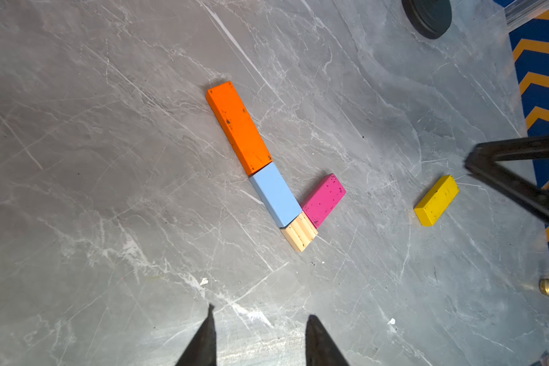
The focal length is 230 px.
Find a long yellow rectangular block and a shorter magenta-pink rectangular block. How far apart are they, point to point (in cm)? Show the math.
Long yellow rectangular block: pixel (437, 199), depth ≈ 33.5 cm
Shorter magenta-pink rectangular block: pixel (323, 199), depth ≈ 25.9 cm
Difference in the image plane ≈ 18.9 cm
Depth difference = 33.5 − 25.9 = 7.6 cm
Straight-line distance = √(difference in the image plane² + depth difference²) = √(18.9² + 7.6²) = 20.4 cm
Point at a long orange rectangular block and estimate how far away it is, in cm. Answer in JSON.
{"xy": [238, 126], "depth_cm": 23.1}
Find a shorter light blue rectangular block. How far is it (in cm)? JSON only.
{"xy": [275, 194], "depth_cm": 23.7}
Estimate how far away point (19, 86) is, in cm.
18.1
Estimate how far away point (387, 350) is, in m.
0.28
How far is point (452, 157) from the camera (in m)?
0.39
